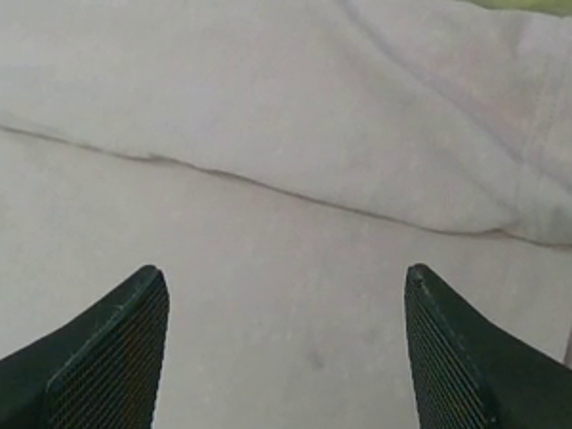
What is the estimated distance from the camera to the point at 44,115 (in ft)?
1.14

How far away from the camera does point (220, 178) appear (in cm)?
31.1

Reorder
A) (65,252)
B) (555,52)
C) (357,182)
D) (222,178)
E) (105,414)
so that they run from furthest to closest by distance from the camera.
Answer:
(65,252) > (222,178) > (357,182) > (555,52) > (105,414)

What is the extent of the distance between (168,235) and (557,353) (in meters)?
0.16

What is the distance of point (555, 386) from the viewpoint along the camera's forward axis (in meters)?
0.09

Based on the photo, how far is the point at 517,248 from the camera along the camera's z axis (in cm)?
26.3

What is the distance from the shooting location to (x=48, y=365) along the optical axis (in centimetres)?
9.7

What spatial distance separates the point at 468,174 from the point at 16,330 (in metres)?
0.21

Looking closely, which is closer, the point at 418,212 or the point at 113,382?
the point at 113,382

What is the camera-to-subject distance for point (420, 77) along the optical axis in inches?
11.04

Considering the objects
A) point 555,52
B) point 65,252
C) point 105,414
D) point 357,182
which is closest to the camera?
point 105,414

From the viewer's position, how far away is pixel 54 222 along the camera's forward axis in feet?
1.11

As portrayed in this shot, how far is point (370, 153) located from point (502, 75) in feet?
0.18

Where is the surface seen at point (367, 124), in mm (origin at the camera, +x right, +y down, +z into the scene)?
(31, -35, 287)

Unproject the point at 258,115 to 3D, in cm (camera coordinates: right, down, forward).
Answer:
(-1.1, -4.0, 30.5)

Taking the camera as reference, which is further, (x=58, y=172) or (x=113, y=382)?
(x=58, y=172)

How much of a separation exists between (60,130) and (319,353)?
15.8 cm

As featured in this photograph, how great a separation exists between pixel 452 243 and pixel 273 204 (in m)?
0.07

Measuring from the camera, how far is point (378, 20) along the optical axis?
293 mm

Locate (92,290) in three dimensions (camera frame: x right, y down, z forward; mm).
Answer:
(-83, 33, 326)

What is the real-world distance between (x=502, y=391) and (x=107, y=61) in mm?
289

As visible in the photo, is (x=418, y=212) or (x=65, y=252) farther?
(x=65, y=252)

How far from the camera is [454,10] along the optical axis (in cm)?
27.6
